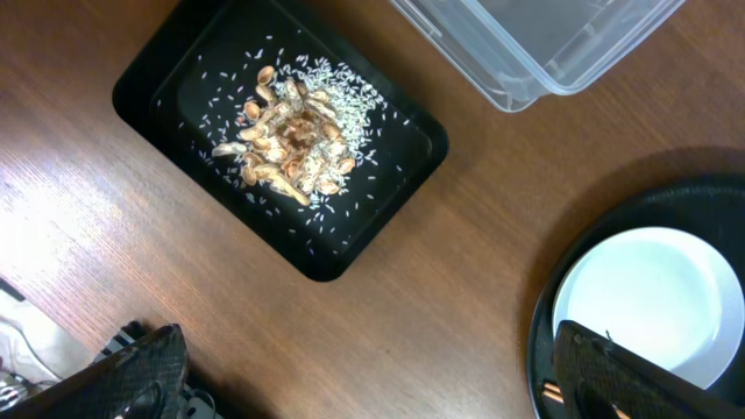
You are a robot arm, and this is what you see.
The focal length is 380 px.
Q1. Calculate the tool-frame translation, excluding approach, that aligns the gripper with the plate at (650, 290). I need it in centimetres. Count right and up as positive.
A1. (28.1, -16.8)

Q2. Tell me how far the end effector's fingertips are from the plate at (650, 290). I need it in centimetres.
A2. 40.3

